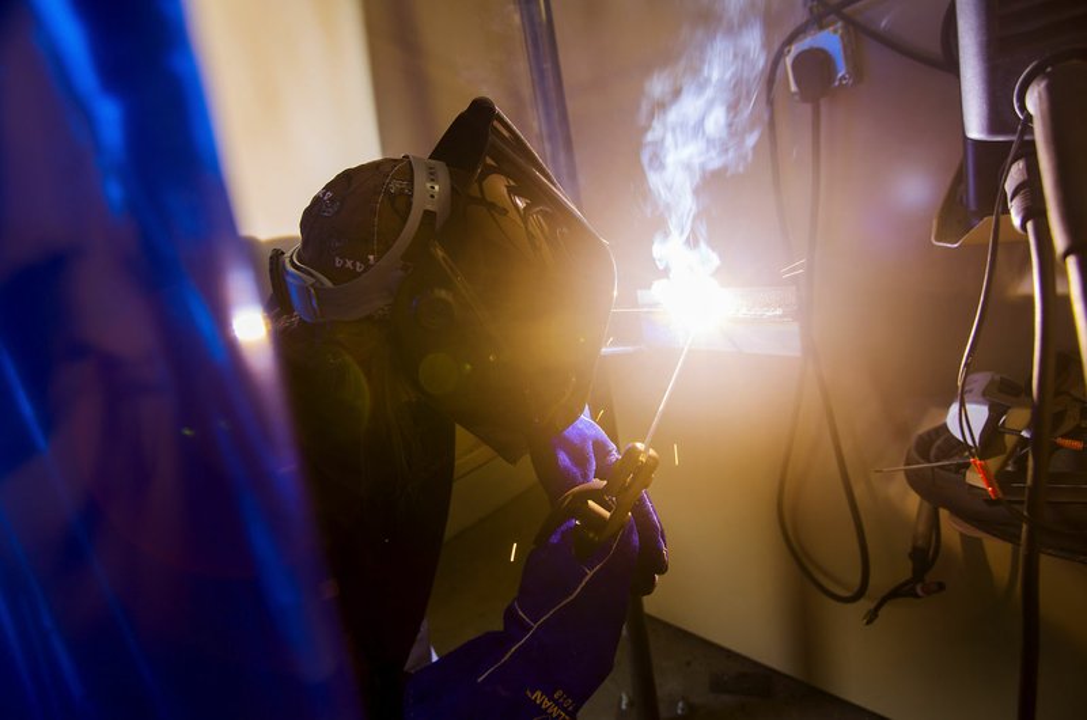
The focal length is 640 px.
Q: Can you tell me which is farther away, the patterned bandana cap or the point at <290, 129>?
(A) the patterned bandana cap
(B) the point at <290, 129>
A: (B)
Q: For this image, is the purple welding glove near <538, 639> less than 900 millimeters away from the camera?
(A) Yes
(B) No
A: (A)
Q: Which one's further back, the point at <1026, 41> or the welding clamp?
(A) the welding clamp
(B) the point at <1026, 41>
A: (A)
